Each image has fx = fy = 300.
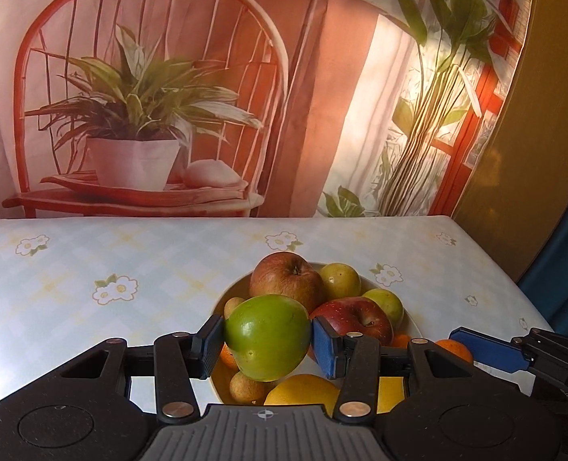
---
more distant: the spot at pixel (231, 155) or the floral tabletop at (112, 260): the spot at pixel (231, 155)
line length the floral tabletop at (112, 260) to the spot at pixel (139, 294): 6 centimeters
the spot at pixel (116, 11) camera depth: 25 centimeters
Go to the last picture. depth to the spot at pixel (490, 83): 47 centimeters
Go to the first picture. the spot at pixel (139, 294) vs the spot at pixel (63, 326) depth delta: 5 centimeters
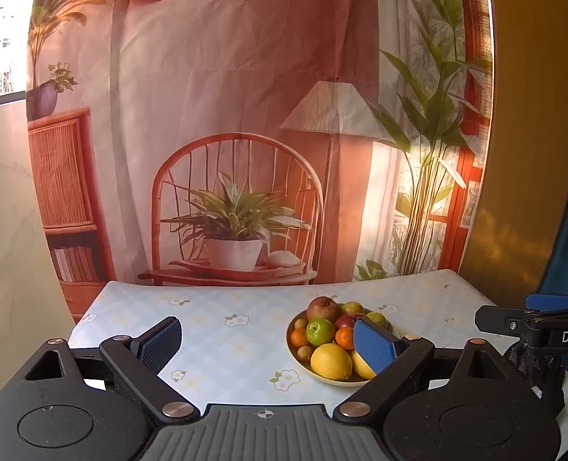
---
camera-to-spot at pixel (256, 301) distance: 60 centimeters
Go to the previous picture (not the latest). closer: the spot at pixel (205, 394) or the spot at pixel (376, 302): the spot at pixel (205, 394)
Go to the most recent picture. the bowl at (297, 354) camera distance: 43 centimeters
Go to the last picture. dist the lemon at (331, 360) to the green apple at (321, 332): 5 centimeters
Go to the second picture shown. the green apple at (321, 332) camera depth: 43 centimeters
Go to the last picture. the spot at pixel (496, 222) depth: 76 centimeters
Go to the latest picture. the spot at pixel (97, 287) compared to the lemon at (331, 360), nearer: the lemon at (331, 360)
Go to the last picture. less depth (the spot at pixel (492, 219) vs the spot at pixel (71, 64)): the spot at pixel (71, 64)
